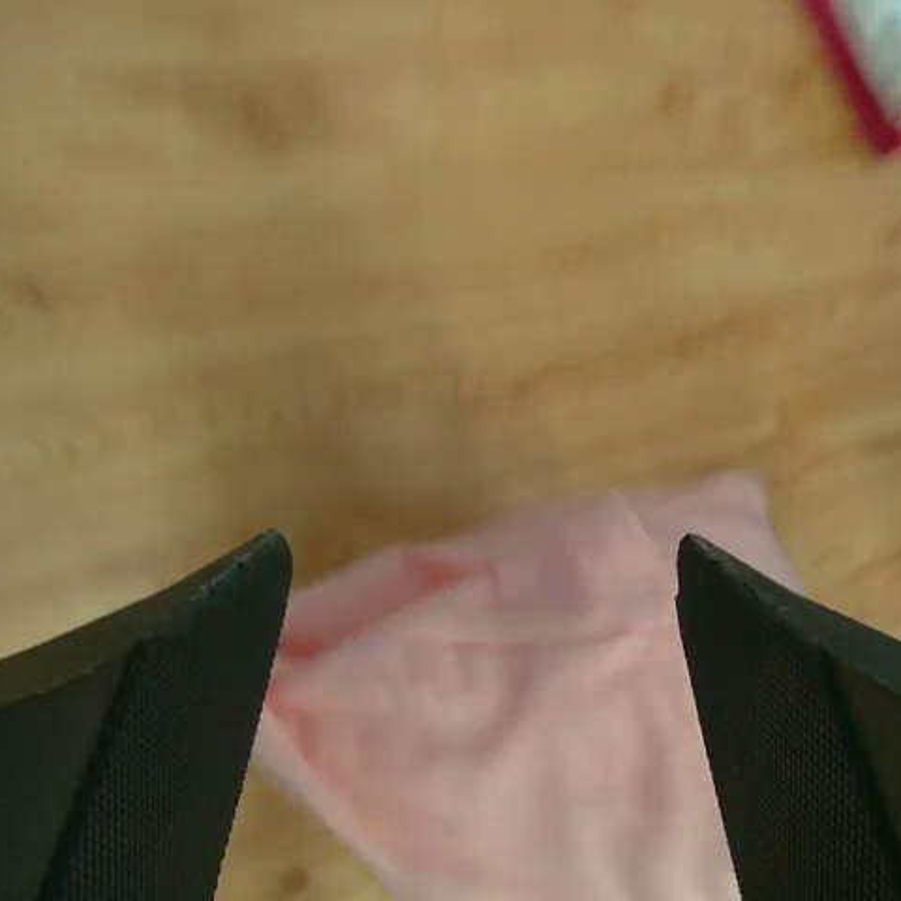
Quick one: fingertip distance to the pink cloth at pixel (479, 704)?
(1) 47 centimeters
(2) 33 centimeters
2
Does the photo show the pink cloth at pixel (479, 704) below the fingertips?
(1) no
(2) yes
2
